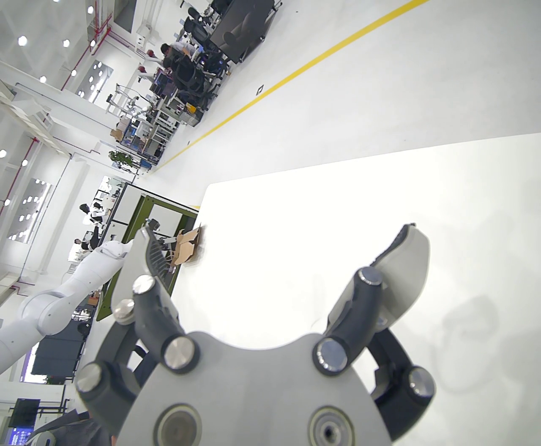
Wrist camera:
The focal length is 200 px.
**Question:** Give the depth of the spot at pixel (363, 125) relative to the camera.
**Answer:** 43.8 inches

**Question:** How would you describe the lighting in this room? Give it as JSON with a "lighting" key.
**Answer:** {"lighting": "bright indoor lighting"}

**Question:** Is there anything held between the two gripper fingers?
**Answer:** No, nothing is held.

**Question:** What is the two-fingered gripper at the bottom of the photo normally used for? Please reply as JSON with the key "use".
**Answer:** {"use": "grasping and holding objects"}

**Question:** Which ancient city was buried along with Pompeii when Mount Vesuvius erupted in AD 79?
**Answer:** Herculaneum was also buried by the eruption of Mount Vesuvius.

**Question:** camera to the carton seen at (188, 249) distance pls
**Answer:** 27.8 inches

